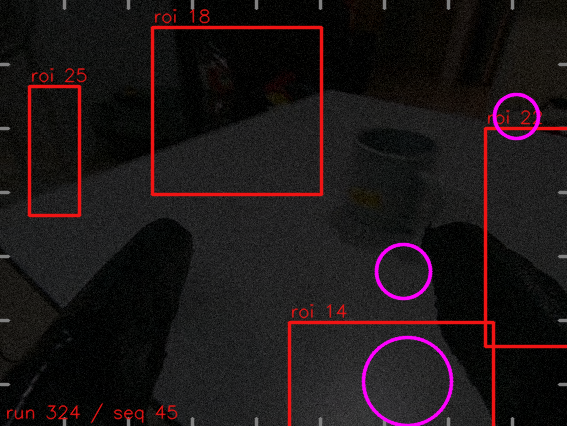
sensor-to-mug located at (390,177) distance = 30 cm
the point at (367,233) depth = 32 cm
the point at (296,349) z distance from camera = 22 cm
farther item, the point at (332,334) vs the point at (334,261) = the point at (334,261)
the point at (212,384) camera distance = 20 cm
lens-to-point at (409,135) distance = 34 cm
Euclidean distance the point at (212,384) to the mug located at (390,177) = 20 cm
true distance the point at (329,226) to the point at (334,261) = 5 cm
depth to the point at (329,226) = 33 cm
